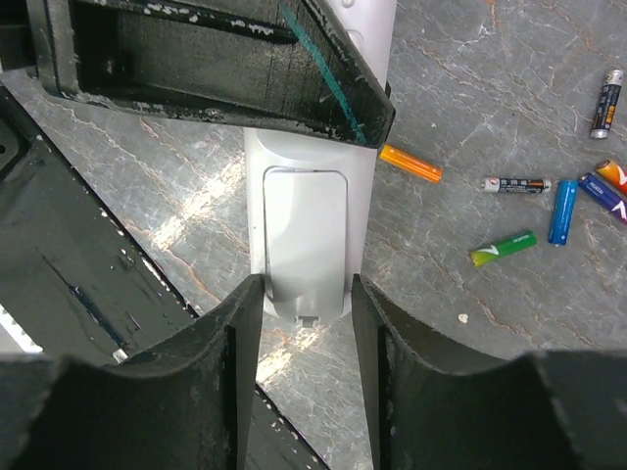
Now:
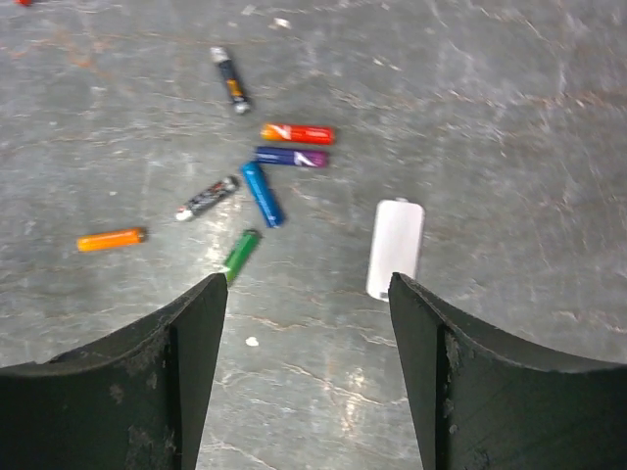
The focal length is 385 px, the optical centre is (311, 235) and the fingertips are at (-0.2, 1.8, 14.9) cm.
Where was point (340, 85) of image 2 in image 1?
out of view
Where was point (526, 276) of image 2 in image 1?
out of view
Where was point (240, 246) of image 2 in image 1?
[515, 239]
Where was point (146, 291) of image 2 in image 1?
[404, 223]
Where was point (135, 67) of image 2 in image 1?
[530, 35]
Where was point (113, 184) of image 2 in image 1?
[439, 118]
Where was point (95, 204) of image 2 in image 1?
[411, 123]
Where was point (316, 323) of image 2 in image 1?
[525, 336]
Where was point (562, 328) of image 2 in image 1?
out of view
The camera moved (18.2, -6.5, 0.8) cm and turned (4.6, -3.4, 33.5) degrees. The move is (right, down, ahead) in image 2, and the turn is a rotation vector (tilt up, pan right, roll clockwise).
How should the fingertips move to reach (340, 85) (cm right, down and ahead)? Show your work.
Same point in image 1: out of view, so can't triangulate
Estimated depth ≈ 23.5 cm
Right of the camera = (x - centre x) × depth / focal length = (340 - 311) × 23.5 / 385 = 1.8 cm
Down from the camera = (y - centre y) × depth / focal length = (85 - 235) × 23.5 / 385 = -9.2 cm
Offset = (right, down, depth) - fingertips = (1.8, -9.2, 23.5) - (-0.2, 1.8, 14.9) = (2.0, -11.0, 8.6) cm
Is that point where the fingertips would close? no
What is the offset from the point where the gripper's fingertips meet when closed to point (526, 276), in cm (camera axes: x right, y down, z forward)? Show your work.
Same point in image 1: out of view, so can't triangulate
Estimated depth ≈ 23.1 cm
Right of the camera = (x - centre x) × depth / focal length = (526 - 311) × 23.1 / 385 = 12.9 cm
Down from the camera = (y - centre y) × depth / focal length = (276 - 235) × 23.1 / 385 = 2.5 cm
Offset = (right, down, depth) - fingertips = (12.9, 2.5, 23.1) - (-0.2, 1.8, 14.9) = (13.1, 0.7, 8.2) cm
Is that point where the fingertips would close? no
